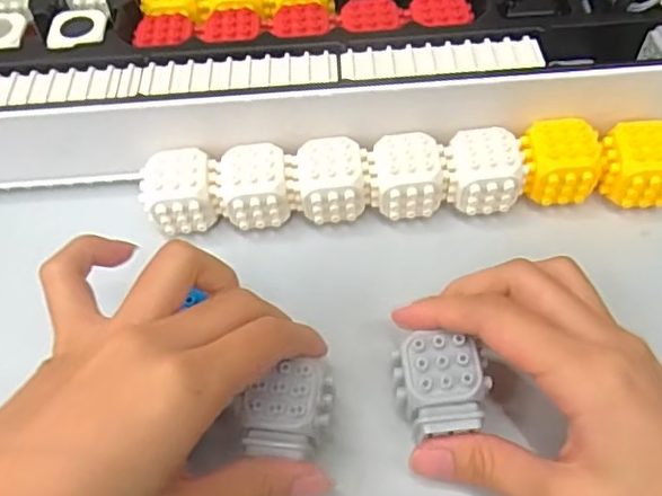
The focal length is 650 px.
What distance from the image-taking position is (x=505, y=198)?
1.029 ft

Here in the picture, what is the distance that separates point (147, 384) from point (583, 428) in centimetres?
14.1

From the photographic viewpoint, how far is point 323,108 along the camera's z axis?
32.0 centimetres

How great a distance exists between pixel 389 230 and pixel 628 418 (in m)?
0.149

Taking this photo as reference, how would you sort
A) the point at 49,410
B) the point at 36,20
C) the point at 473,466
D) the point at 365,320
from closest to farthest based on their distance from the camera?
the point at 49,410 → the point at 473,466 → the point at 365,320 → the point at 36,20

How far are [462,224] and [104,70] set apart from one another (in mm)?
197

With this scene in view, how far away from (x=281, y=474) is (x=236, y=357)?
53 mm

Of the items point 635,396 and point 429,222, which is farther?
point 429,222

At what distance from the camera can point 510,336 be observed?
0.231 meters

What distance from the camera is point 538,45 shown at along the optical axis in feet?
1.057

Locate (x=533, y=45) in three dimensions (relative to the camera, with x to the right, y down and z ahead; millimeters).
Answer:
(100, -100, 323)

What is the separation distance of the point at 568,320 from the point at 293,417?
0.109 m

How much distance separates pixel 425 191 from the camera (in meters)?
0.308

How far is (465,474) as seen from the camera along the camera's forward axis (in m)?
0.248

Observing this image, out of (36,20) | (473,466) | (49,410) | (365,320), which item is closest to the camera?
(49,410)

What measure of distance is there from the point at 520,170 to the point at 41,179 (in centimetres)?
24.3

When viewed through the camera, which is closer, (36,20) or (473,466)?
(473,466)

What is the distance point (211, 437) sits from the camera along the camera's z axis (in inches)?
9.74

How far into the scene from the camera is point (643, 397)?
21.3 centimetres

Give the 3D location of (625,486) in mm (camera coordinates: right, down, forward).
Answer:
(95, 77, 212)

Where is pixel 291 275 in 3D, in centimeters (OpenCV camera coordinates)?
(-1.9, 1.4, 32.2)

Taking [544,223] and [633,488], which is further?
[544,223]

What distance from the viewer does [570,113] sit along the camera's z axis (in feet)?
1.045
